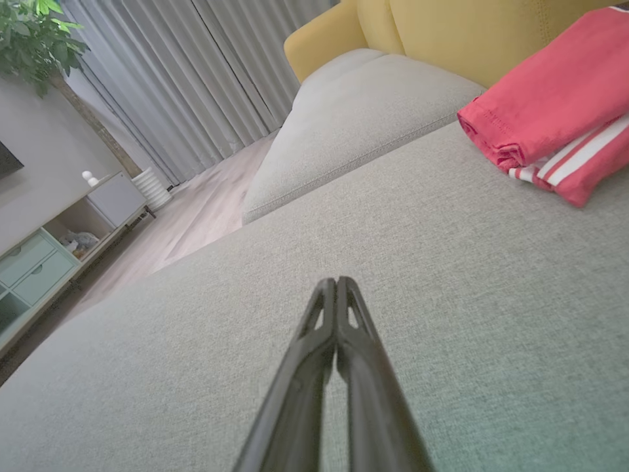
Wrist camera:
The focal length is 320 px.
<question>Give the depth of the garment near (594, 98) relative to the camera. Report lengths in m.</question>
<answer>about 0.19 m</answer>
<question>Give the depth of the TV cabinet near (12, 269) relative to the camera. Report lengths in m.</question>
<answer>about 1.79 m</answer>
<question>Give the depth of the plant near (34, 39) relative to the camera. Report lengths in m.</question>
<answer>about 2.52 m</answer>
